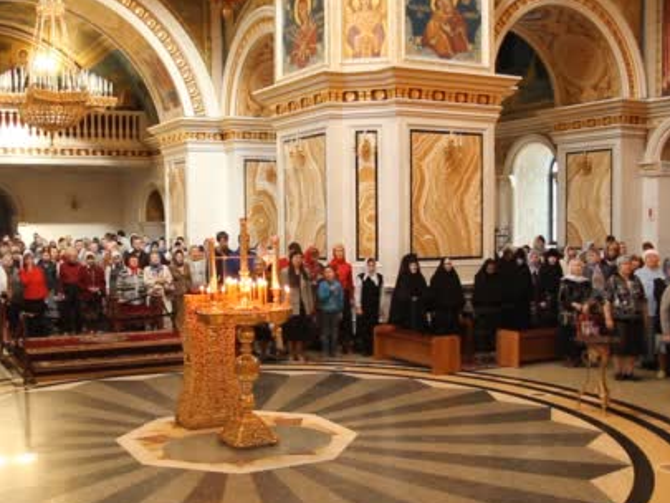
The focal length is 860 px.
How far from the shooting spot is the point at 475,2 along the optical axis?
13113 mm

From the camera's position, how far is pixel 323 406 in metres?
8.64

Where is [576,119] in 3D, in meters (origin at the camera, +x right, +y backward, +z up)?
(4.65, -16.95, 2.54)

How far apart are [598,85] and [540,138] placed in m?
2.20

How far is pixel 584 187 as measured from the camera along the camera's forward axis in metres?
16.8

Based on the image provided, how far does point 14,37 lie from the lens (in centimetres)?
2222

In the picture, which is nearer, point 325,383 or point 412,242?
point 325,383

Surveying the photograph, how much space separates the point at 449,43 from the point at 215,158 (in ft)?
21.9

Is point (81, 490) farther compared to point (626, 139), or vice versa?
point (626, 139)

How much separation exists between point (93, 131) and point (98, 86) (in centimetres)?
544

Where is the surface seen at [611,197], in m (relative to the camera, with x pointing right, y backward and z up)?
(5.12, -16.34, 1.00)

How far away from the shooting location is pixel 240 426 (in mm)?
7142

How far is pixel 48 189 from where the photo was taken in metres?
23.5

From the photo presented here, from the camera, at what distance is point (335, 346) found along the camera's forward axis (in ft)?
38.6

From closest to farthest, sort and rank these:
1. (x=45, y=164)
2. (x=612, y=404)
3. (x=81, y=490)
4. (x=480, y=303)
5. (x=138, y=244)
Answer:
(x=81, y=490), (x=612, y=404), (x=480, y=303), (x=138, y=244), (x=45, y=164)

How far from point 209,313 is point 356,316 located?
561 centimetres

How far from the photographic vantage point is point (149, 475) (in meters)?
6.33

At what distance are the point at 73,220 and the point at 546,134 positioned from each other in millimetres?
12979

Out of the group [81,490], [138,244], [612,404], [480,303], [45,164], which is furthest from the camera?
[45,164]

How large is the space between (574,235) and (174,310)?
840 centimetres

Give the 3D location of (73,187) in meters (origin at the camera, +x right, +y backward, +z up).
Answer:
(-7.30, -23.82, 1.78)

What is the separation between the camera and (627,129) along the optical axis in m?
16.2

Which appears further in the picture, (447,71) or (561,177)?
(561,177)
